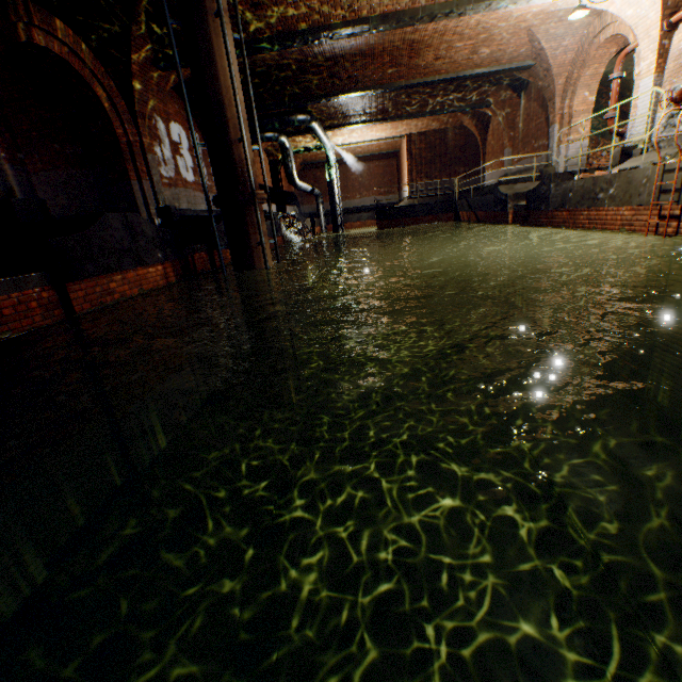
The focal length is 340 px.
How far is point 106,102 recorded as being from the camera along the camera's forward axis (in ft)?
30.0

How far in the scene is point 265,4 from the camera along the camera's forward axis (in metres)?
8.02

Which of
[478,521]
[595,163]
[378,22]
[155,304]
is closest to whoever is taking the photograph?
[478,521]

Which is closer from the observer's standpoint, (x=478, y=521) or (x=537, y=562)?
(x=537, y=562)

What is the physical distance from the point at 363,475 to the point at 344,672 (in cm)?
319

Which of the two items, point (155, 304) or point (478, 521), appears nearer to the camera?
point (478, 521)

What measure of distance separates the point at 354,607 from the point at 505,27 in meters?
15.6

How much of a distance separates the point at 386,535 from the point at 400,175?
28996mm

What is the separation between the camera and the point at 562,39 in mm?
11398

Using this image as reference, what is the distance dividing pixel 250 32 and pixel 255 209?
516 cm

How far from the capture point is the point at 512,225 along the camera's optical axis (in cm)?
1280

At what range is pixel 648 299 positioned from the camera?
6.63 m

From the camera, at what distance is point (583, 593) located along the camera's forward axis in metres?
4.45

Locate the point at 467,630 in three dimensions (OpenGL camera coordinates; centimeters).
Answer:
(161, -370, -436)

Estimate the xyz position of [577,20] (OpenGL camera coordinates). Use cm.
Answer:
(743, 1008, -1073)

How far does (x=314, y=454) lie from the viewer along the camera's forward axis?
25.3ft

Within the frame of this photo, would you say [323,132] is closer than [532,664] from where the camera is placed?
No

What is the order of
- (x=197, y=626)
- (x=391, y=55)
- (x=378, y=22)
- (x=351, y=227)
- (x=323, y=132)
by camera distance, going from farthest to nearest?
(x=351, y=227) > (x=323, y=132) > (x=391, y=55) > (x=378, y=22) > (x=197, y=626)

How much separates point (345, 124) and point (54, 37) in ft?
43.5

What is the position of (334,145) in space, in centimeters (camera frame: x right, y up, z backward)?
(-47, 1317, -2297)

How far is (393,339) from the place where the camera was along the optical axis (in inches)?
578

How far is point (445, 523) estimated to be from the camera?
586 cm

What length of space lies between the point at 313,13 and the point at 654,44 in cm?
842
